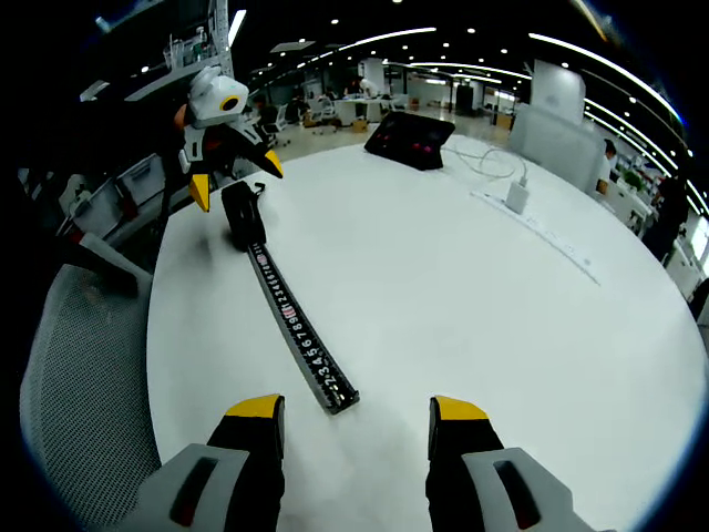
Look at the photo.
Depth estimate for pixel (445,105), please. In millimeters, please. Just the number.

4038

Depth estimate for pixel (280,115), please. In millimeters, please. Just the number.

3491

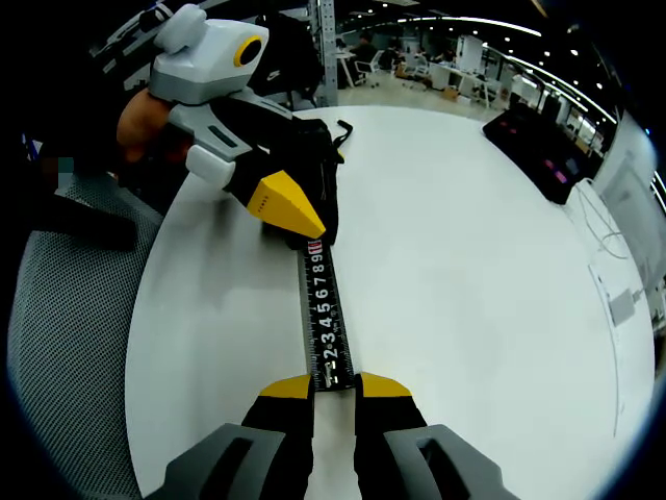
Depth estimate for pixel (475,182), please. In millimeters, please. Just the number.

220

Depth estimate for pixel (226,166), please. In millimeters, please. Just the number.

109

